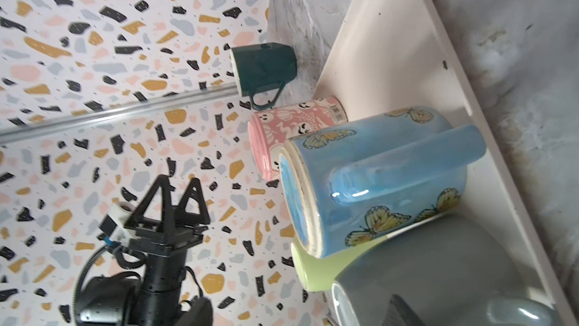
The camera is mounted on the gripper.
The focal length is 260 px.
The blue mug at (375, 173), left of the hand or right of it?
Right.
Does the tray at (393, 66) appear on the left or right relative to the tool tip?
Right.
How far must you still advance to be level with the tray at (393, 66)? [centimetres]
17.3 cm.
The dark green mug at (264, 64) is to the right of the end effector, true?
No.
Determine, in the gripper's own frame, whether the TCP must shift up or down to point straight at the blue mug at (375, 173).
Up.
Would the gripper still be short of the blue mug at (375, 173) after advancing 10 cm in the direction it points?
No.
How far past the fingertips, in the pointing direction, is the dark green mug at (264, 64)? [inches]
16.6 in.
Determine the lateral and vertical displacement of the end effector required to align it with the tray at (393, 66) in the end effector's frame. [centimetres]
8.5 cm right, 5.4 cm up.
